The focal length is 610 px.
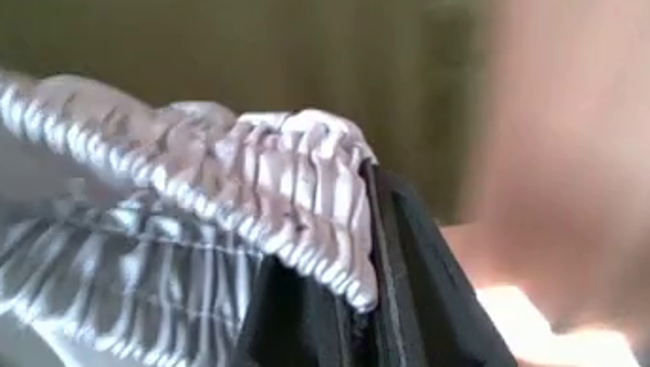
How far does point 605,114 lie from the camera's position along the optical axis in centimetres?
72.6

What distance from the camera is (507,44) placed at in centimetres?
70.8

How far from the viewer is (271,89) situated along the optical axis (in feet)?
1.816

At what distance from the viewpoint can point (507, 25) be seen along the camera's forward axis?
27.21 inches

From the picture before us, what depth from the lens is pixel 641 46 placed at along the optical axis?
0.646 meters

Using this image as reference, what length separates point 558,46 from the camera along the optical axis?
68.7 centimetres

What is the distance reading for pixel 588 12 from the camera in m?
0.641

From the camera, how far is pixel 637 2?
613 millimetres

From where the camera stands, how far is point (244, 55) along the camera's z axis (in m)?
0.507
